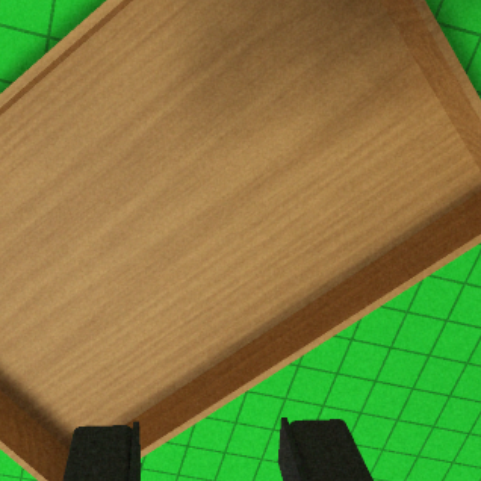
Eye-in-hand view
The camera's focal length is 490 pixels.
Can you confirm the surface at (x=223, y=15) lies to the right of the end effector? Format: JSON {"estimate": true}
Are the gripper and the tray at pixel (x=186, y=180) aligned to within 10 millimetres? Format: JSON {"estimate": false}
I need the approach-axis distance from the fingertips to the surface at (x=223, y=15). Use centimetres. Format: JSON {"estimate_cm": 13.1}
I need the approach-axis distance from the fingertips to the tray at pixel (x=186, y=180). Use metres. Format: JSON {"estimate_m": 0.132}
